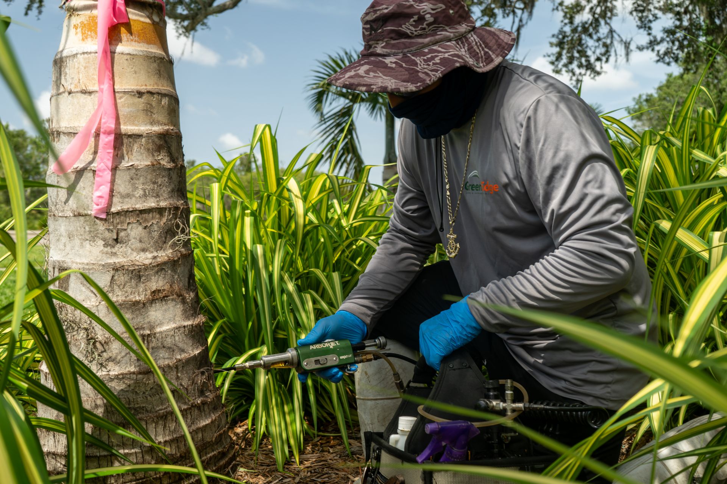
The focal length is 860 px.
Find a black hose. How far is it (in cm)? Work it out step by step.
Position in the image: (568, 412)
Edge pixels: (523, 407), (608, 417)
Size in pixels = sqrt((608 - 523)**2 + (417 - 407)**2) = 86 px
Physical size ~ 16.2 cm
Distance = focal length * physical size / size in pixels = 860 * 16.2 / 86 = 162.0 cm
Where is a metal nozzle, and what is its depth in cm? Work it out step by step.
Position in the image: (267, 362)
Edge pixels: (214, 371), (297, 357)
Size in pixels = sqrt((297 - 214)**2 + (371 - 357)**2) = 84 px
Physical size ~ 17.4 cm
Distance = focal length * physical size / size in pixels = 860 * 17.4 / 84 = 178.1 cm
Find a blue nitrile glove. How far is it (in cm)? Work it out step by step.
Position in the image: (447, 332)
Edge pixels: (422, 355), (470, 311)
Size in pixels = sqrt((470 - 422)**2 + (355 - 311)**2) = 65 px
Physical size ~ 13.0 cm
Distance = focal length * physical size / size in pixels = 860 * 13.0 / 65 = 172.0 cm
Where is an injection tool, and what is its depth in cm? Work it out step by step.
Position in the image: (320, 358)
Edge pixels: (214, 371), (384, 355)
Size in pixels = sqrt((384 - 214)**2 + (371 - 355)**2) = 171 px
Physical size ~ 36.0 cm
Distance = focal length * physical size / size in pixels = 860 * 36.0 / 171 = 181.1 cm
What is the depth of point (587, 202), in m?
1.607
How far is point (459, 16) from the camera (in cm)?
179.9
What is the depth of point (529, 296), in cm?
166.9
